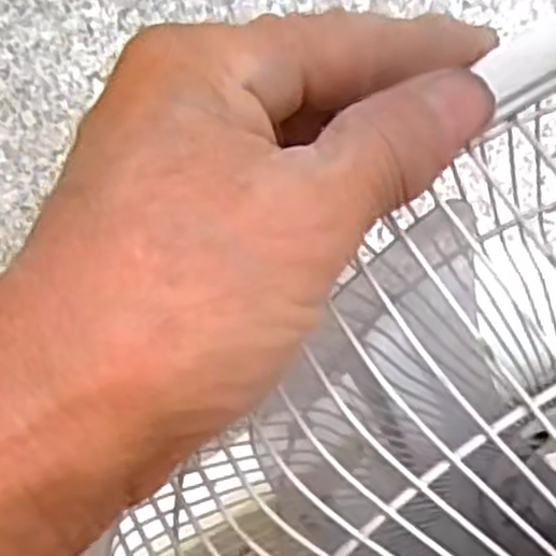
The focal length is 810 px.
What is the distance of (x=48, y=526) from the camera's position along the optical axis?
5.35 inches

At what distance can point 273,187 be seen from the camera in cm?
14.2

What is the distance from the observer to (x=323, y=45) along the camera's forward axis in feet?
0.553

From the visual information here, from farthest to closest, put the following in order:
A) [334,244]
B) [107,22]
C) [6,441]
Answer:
[107,22], [334,244], [6,441]

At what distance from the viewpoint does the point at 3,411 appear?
12.7 cm

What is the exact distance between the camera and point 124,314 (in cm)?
13.1

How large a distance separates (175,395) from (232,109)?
0.054m

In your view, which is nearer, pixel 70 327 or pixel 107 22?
pixel 70 327

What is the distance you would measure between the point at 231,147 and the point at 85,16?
43.3 cm

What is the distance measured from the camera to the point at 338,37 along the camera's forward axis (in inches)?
6.75

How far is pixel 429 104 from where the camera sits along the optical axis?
0.562 ft

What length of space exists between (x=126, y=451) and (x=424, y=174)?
8.3 centimetres

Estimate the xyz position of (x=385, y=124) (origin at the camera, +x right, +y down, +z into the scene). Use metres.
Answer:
(0.021, -0.030, 0.165)

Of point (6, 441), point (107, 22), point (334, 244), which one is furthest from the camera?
point (107, 22)

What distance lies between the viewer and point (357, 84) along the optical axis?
17.7 centimetres

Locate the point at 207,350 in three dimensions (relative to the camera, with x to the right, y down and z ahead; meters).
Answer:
(-0.012, 0.012, 0.134)

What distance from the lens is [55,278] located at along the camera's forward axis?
5.28 inches

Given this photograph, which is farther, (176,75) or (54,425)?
(176,75)

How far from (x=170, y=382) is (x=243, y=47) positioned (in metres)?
0.068

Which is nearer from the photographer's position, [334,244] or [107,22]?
[334,244]

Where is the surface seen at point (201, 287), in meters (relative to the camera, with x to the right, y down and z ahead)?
(-0.013, 0.002, 0.135)

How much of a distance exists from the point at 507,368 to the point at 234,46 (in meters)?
0.221

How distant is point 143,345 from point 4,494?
33 mm
